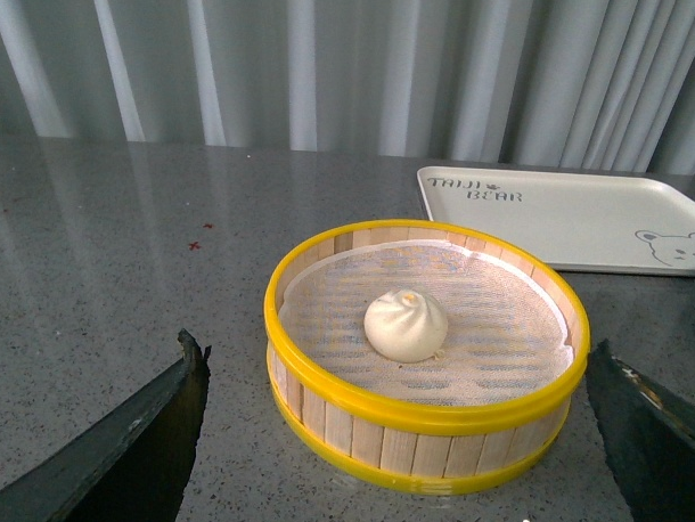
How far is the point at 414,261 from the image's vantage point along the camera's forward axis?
40.8 centimetres

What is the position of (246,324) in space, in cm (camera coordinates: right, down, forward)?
(-8.3, 5.2, 37.4)

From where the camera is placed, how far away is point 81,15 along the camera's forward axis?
27.25 inches

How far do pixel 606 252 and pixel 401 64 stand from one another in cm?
40.0

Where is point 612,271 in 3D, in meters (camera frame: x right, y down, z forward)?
(0.277, 0.011, 0.469)

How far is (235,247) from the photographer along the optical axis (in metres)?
0.478

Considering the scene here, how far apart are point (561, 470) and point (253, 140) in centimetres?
67.4

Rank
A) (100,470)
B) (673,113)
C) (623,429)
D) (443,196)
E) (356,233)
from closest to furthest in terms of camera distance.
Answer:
(100,470) → (623,429) → (356,233) → (443,196) → (673,113)

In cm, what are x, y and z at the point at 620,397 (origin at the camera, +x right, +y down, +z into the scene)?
(5.3, 2.6, 8.6)

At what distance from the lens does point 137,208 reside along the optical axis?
1.816 feet

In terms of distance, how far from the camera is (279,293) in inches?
12.82

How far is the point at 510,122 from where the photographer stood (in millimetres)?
762

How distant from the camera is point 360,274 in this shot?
0.392 m

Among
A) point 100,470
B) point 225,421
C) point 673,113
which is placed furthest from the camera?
point 673,113

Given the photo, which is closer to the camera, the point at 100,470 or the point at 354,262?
the point at 100,470

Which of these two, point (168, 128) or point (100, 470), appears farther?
point (168, 128)

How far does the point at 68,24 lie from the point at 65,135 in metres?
0.172

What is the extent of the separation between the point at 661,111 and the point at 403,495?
2.406 ft

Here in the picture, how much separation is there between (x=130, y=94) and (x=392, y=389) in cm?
66.1

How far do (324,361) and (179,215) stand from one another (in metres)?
0.319

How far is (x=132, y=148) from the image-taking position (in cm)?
74.1

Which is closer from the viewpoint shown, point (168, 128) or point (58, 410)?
point (58, 410)

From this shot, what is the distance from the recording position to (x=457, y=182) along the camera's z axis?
0.680 meters
